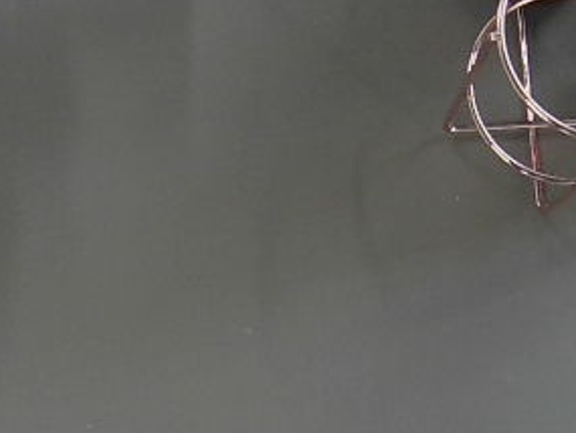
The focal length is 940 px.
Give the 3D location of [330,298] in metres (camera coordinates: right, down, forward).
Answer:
(0.020, 0.039, 0.446)

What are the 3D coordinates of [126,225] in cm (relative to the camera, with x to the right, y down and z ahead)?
(-7.7, 0.5, 45.2)

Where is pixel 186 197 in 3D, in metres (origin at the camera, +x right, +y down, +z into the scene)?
(-0.048, -0.009, 0.456)

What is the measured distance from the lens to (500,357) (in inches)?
17.37

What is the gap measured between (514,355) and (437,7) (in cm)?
17.6

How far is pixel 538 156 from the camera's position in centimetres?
46.1

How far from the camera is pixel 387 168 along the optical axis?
46.0 centimetres

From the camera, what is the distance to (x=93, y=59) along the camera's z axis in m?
0.47

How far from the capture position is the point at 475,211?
456 millimetres

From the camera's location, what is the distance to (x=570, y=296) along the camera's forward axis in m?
0.45

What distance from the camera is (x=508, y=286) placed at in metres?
0.45

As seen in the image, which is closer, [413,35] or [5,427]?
[5,427]

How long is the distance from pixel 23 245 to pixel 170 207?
0.235ft

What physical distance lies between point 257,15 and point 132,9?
6.1 cm

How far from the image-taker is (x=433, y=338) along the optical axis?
44.3 cm

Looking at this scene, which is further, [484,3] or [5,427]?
[484,3]

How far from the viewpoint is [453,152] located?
0.46 metres

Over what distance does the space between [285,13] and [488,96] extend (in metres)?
0.11

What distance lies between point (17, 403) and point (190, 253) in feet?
0.35

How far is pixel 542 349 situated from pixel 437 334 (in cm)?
5.1
